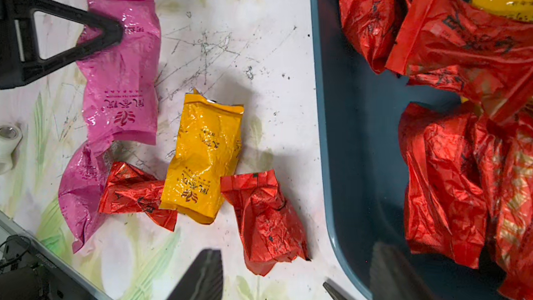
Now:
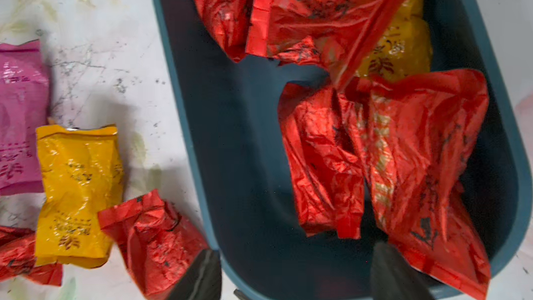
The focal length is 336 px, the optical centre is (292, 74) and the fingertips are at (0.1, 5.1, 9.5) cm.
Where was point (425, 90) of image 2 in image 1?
out of view
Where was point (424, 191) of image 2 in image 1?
out of view
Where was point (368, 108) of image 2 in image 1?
[509, 145]
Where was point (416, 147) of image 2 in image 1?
out of view
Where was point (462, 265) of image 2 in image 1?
out of view
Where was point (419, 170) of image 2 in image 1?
out of view
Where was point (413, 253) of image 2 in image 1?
out of view
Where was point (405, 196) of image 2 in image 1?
out of view
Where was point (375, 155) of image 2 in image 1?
[509, 192]
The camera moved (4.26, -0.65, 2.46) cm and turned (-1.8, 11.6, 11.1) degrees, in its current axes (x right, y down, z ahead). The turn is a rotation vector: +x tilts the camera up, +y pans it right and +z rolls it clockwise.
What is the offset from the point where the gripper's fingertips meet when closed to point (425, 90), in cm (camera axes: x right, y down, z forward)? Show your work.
Same point in image 1: out of view, so can't triangulate
Depth by eye ≈ 15.9 cm
Right of the camera = (x - centre x) × depth / focal length = (425 - 292) × 15.9 / 336 = 6.3 cm
Down from the camera = (y - centre y) × depth / focal length = (90 - 74) × 15.9 / 336 = 0.8 cm
Offset = (right, down, depth) - fingertips = (6.3, 0.8, 15.9) - (0.1, 5.1, 9.5) = (6.2, -4.3, 6.4) cm
Between the fingers? no
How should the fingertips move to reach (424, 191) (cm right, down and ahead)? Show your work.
Same point in image 1: out of view, so can't triangulate
Depth by eye ≈ 14.7 cm
Right of the camera ≈ 5.8 cm
Down from the camera ≈ 4.8 cm
Offset = (right, down, depth) - fingertips = (5.8, 4.8, 14.7) - (0.1, 5.1, 9.5) = (5.7, -0.3, 5.2) cm
Between the fingers? no
